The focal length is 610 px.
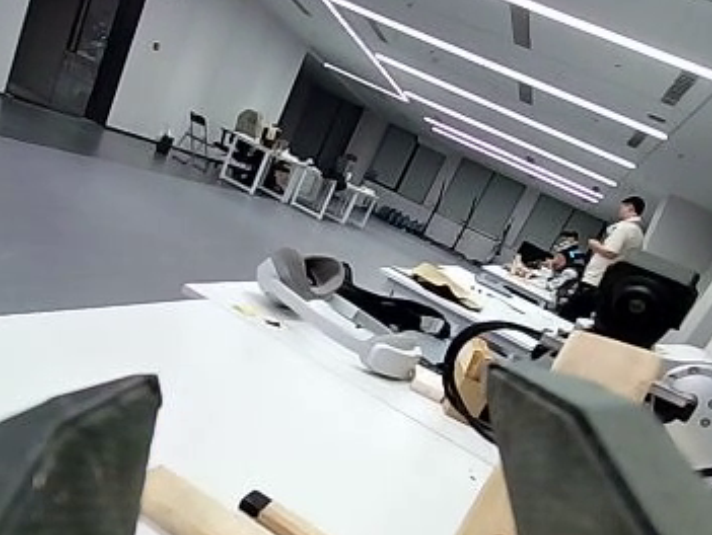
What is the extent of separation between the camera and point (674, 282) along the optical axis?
0.305m

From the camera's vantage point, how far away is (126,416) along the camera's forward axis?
0.271 feet

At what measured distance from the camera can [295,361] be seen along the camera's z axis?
911 millimetres

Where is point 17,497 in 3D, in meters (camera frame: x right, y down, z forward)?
(-0.033, 0.023, 0.055)

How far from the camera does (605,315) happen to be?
315mm

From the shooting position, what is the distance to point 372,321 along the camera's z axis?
113.4 cm

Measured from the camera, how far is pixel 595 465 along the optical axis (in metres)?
0.065

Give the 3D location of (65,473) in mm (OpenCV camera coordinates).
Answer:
(-32, 23, 63)

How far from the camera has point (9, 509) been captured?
0.054 meters

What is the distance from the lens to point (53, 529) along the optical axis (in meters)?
0.059

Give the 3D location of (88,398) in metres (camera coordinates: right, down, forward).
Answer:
(-0.035, 0.017, 0.075)

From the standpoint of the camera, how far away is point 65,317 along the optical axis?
669mm
